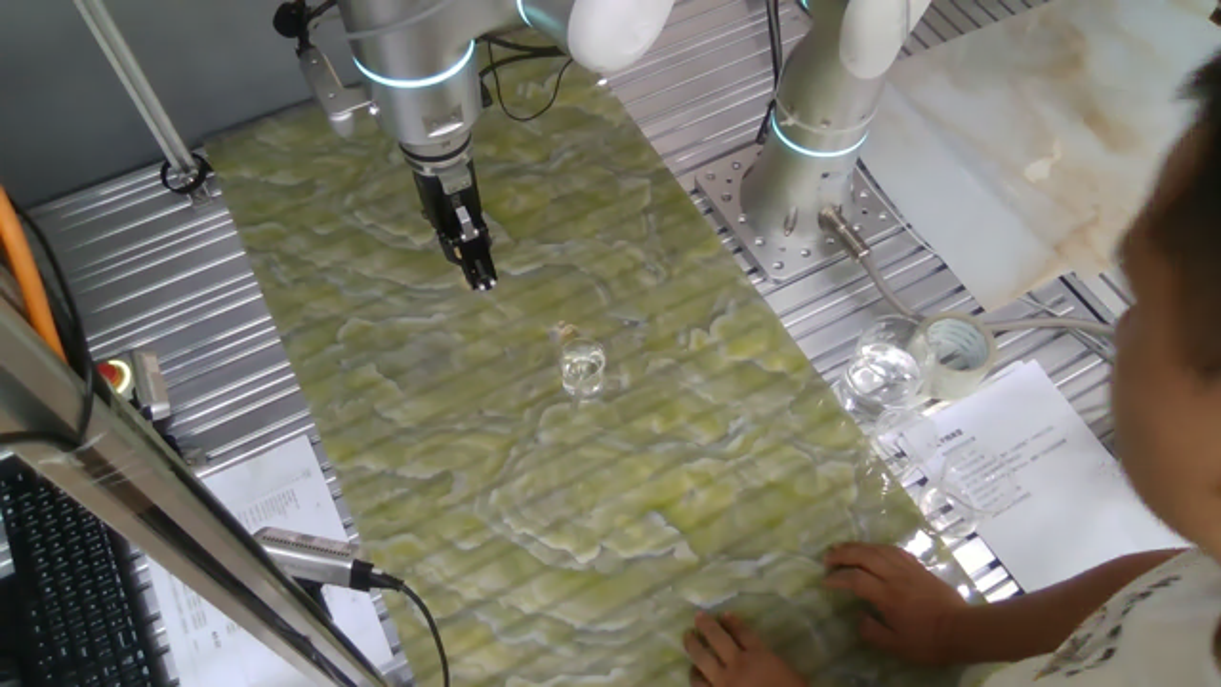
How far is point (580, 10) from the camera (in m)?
0.64
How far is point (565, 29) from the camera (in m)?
0.66
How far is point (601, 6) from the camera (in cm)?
63.8
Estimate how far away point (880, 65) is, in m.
1.00
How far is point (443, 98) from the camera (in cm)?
73.5
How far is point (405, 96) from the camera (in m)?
0.73
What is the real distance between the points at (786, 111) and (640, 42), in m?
0.45
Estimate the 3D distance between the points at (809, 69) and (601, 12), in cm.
45.7
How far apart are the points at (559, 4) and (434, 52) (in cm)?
11.1
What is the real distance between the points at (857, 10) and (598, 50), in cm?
38.2
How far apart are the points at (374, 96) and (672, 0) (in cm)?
25.9
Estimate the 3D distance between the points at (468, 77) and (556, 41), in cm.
10.5
